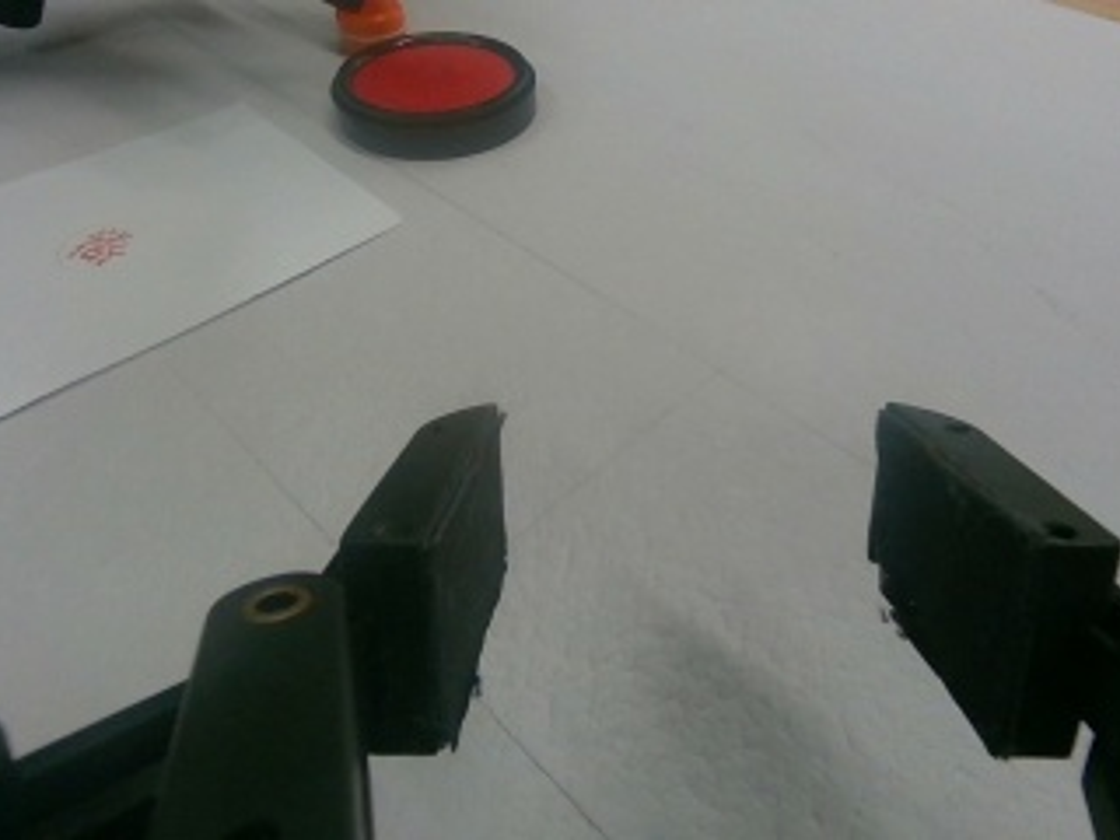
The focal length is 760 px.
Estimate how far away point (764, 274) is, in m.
0.210
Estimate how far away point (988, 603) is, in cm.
7.3
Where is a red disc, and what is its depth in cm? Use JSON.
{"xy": [428, 78], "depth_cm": 25.9}
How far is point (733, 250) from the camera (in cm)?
21.7
